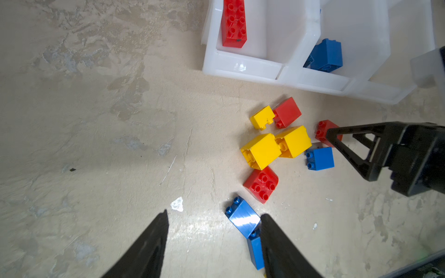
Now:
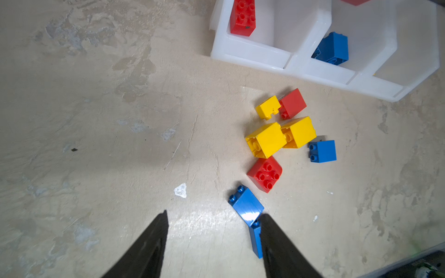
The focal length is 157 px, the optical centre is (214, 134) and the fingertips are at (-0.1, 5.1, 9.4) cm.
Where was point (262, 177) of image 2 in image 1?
[258, 188]
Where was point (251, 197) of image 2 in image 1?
[247, 209]
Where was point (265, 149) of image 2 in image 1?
[259, 161]
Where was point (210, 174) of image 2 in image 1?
[206, 187]
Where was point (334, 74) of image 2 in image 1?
[328, 81]
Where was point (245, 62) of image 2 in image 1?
[236, 76]
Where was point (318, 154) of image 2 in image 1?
[315, 162]
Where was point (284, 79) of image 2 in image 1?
[278, 88]
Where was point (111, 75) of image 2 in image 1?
[106, 95]
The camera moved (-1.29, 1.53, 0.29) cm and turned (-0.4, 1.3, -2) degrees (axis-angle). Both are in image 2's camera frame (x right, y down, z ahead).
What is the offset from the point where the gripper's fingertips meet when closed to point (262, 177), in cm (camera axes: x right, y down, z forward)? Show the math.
Same point in image 1: (258, 188)
Lens distortion: small
Corrected for the turn = (258, 188) rotated by (0.4, -1.3, 2) degrees = (252, 188)
Shift in y = 188 - 177 = 11 px
Pixels from centre = 188 - 134 = 54 px
Depth = (focal length × move down - pixels from centre × move ahead) / shift = (157 × 1.53 - 54 × 0.29) / 11 = (240.21 - 15.66) / 11 = 224.55 / 11 = 20.4 cm
Right of the camera ≈ 6.3 cm
Down from the camera ≈ 5.3 cm
From the fingertips = (right, down, depth) - fingertips = (6.3, 5.3, 20.4) - (-0.1, 5.1, 9.4) = (6.4, 0.2, 11.0) cm
Between the fingers? no
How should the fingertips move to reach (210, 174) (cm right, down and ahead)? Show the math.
Same point in image 1: (206, 187)
Lens distortion: small
Corrected for the turn = (206, 187) rotated by (0.4, -1.3, 2) degrees = (201, 185)
Shift in y = 185 - 174 = 11 px
Pixels from centre = 185 - 134 = 51 px
Depth = (focal length × move down - pixels from centre × move ahead) / shift = (157 × 1.53 - 51 × 0.29) / 11 = (240.21 - 14.79) / 11 = 225.42 / 11 = 20.5 cm
Right of the camera ≈ -0.5 cm
Down from the camera ≈ 5.0 cm
From the fingertips = (right, down, depth) - fingertips = (-0.5, 5.0, 20.5) - (-0.1, 5.1, 9.4) = (-0.4, -0.1, 11.1) cm
Between the fingers? no
